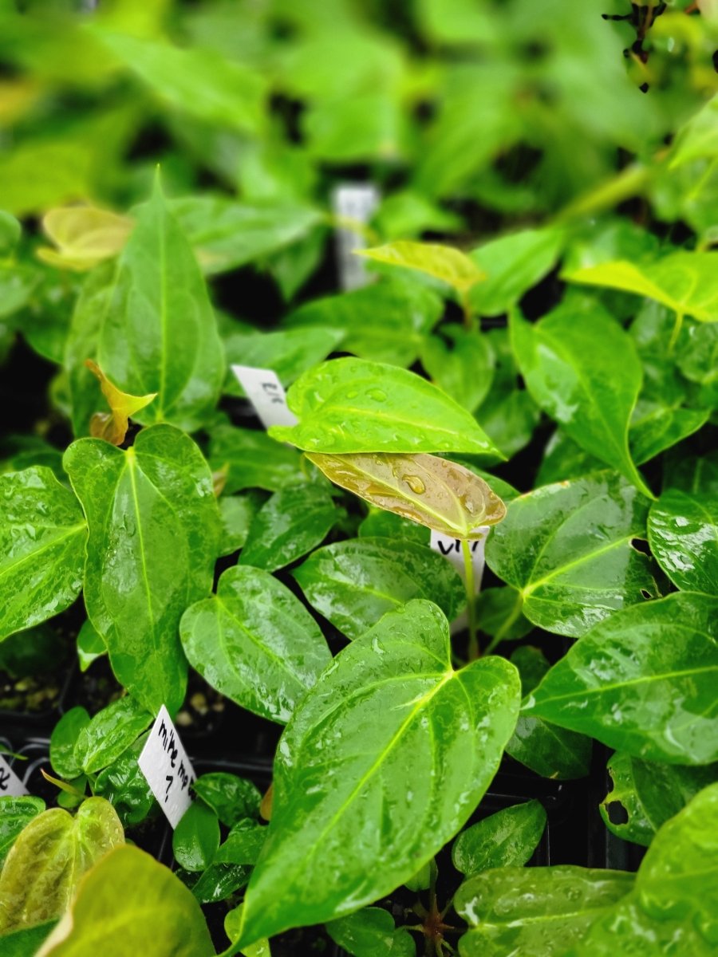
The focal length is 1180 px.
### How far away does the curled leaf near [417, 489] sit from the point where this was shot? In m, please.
0.390 metres

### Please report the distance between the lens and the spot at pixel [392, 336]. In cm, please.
50.5 centimetres

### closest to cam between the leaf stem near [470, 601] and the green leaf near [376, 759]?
The green leaf

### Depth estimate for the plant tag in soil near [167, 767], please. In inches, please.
15.3 inches

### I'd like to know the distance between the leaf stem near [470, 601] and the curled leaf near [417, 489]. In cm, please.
5.2 centimetres

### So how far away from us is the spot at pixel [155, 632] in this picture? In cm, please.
39.8 centimetres

